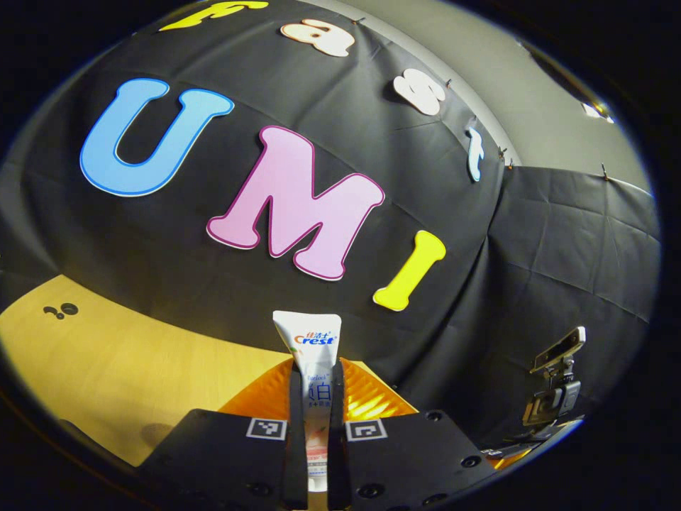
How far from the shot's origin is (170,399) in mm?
245

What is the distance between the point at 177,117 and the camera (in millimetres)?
299

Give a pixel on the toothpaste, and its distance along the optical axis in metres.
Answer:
(312,369), 0.114 metres

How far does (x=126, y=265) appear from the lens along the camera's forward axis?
0.364 m

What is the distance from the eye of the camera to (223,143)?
0.380m

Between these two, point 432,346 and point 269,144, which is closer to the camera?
point 269,144

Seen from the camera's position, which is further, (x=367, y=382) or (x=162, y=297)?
(x=162, y=297)

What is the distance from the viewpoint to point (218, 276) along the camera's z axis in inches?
18.80

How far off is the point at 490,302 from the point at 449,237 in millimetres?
335

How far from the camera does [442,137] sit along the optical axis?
626 millimetres

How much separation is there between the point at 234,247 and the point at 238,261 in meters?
0.041

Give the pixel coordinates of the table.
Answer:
[137,369]

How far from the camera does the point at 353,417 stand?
71mm

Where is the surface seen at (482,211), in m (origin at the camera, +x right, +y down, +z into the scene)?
(0.595, -0.208, 0.800)

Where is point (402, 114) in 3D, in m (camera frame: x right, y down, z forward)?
(0.197, -0.479, 0.544)

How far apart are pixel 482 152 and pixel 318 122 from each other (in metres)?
0.718

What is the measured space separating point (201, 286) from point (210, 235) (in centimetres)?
14.7

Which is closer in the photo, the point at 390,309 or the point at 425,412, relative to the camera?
the point at 425,412

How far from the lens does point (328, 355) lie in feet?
0.394
